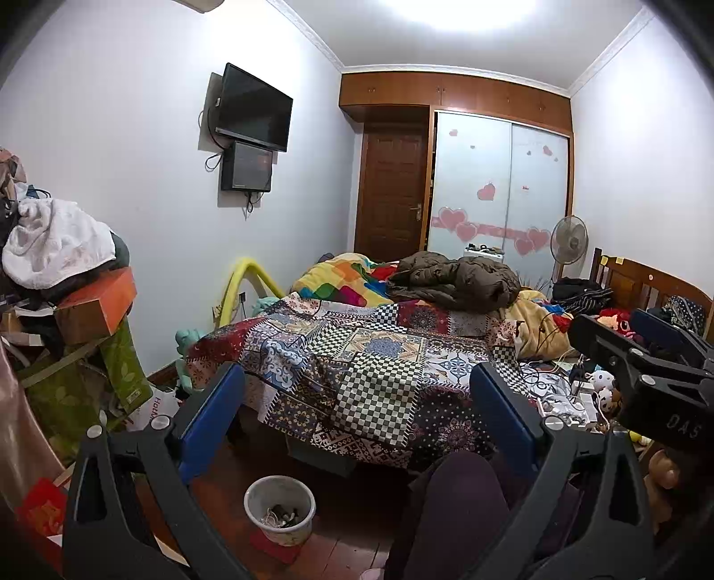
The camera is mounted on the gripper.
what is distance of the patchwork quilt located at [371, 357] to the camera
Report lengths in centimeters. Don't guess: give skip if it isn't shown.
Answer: approximately 75.3 centimeters
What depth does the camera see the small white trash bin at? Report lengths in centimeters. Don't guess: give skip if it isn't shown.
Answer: approximately 59.5 centimeters
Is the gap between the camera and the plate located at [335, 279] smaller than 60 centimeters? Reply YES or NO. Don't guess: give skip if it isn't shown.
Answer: skip
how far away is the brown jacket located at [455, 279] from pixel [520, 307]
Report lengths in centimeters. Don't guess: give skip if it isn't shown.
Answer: approximately 34.2 centimeters
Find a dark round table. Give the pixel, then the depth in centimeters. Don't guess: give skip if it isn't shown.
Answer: skip
